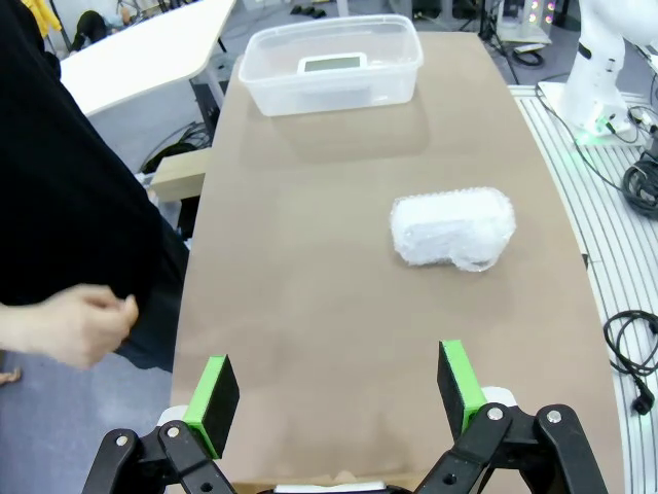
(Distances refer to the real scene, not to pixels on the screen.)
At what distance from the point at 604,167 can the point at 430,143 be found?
476mm

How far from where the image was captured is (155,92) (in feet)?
8.04

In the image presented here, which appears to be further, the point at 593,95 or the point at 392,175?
the point at 593,95

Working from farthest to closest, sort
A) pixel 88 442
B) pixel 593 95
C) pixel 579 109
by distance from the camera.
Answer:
pixel 88 442 → pixel 579 109 → pixel 593 95

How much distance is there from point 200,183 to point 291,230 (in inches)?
47.69

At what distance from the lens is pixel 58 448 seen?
4.360ft

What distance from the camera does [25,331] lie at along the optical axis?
309 millimetres

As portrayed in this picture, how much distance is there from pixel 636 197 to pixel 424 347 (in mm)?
611

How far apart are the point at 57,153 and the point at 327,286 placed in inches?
17.16

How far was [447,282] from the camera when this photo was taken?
1.584 ft

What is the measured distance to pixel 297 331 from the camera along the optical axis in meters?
0.48

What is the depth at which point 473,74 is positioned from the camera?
68.7 centimetres

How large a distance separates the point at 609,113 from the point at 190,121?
2219 mm

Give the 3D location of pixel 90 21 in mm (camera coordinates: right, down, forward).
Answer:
(-2366, -2275, 2594)

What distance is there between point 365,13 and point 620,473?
3.09m

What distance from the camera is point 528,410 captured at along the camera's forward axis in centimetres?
38.6

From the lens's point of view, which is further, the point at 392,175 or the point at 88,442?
the point at 88,442

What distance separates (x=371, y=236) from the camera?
0.53m

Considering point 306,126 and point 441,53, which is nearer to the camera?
point 306,126

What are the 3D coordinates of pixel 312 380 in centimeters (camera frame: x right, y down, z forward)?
(-2.5, 15.8, 44.7)

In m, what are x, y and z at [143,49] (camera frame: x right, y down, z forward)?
(-0.617, -0.664, 0.986)

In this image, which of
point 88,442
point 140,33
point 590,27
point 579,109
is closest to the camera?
point 590,27

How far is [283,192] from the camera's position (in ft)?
1.94
